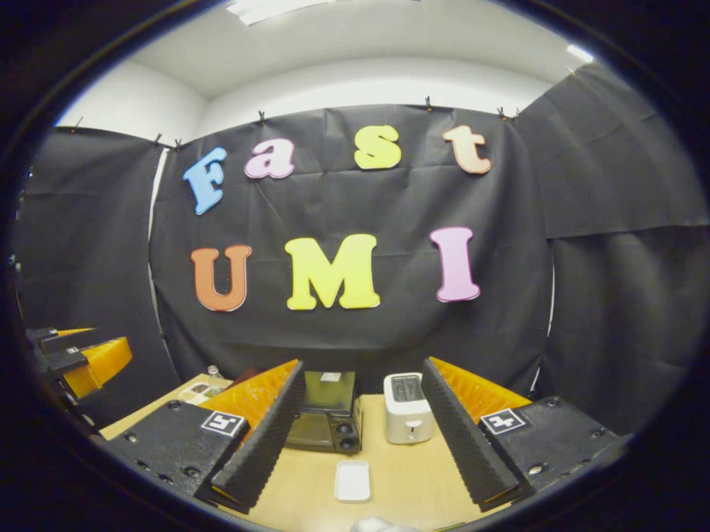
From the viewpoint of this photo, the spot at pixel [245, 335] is 828mm away.
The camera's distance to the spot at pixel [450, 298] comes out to 792mm.
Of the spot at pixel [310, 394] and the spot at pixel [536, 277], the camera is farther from the spot at pixel [536, 277].
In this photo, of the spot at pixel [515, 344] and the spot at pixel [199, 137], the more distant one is the spot at pixel [199, 137].
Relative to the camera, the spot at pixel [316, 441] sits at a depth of 394mm.
